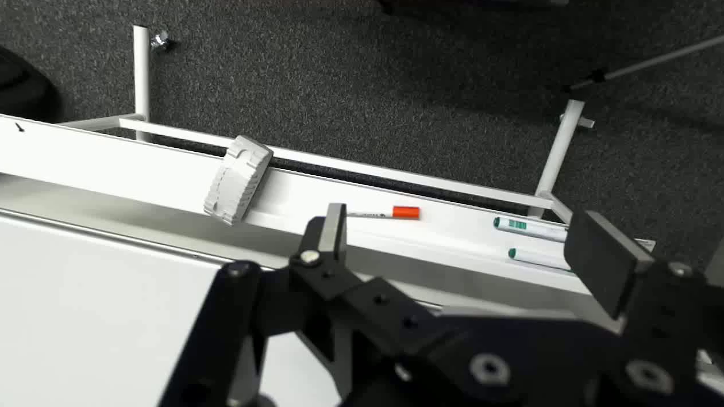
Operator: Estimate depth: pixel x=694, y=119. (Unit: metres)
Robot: That's 1.137 m.
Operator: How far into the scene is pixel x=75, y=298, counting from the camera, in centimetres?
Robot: Somewhere near 40.3 cm.
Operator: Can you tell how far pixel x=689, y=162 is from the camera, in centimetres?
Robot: The camera is 117.2 cm from pixel x=689, y=162.
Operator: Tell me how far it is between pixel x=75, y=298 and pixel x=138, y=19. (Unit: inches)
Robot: Approximately 46.1 in.
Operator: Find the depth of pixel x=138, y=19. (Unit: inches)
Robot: 50.6 in from the camera.
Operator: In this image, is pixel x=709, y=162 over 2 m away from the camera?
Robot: nope
